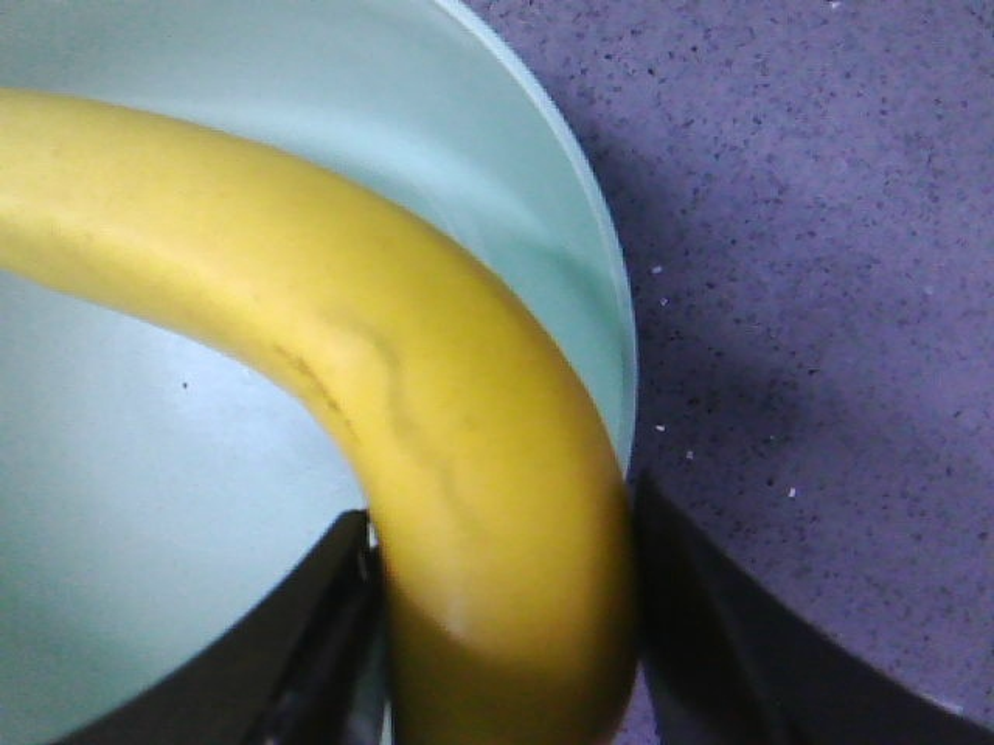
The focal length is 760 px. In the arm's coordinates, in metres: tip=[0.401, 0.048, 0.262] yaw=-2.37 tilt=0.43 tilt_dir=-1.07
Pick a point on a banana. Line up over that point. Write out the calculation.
Banana: pixel (191, 228)
Spot straight below the gripper: (511, 564)
Offset right in the picture ≈ -0.042 m
Offset up in the picture ≈ 0.048 m
Picture right, in the arm's axes = (cos(yaw), sin(yaw)) = (cos(-2.37), sin(-2.37)) = (-0.717, -0.697)
Picture up, in the arm's axes = (-sin(yaw), cos(yaw)) = (0.697, -0.717)
Move = offset right × picture right + offset up × picture up = -0.042 × (-0.717, -0.697) + 0.048 × (0.697, -0.717) = (0.064, -0.005) m
Goal = tip + move = (0.401, 0.048) + (0.064, -0.005) = (0.465, 0.043) m
Distance to move = √(0.064² + (-0.005)²) = 0.064 m
Lined up already (within 0.02 m)? 0.064 ≥ 0.02, so no
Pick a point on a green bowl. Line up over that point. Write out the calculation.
Green bowl: pixel (171, 481)
Spot straight below the gripper: (511, 564)
Offset right in the picture ≈ -0.089 m
Offset up in the picture ≈ 0.002 m
Picture right, in the arm's axes = (cos(yaw), sin(yaw)) = (cos(-2.37), sin(-2.37)) = (-0.717, -0.697)
Picture up, in the arm's axes = (-sin(yaw), cos(yaw)) = (0.697, -0.717)
Move = offset right × picture right + offset up × picture up = -0.089 × (-0.717, -0.697) + 0.002 × (0.697, -0.717) = (0.065, 0.061) m
Goal = tip + move = (0.401, 0.048) + (0.065, 0.061) = (0.466, 0.109) m
Distance to move = √(0.065² + 0.061²) = 0.089 m
Lined up already (within 0.02 m)? 0.089 ≥ 0.02, so no
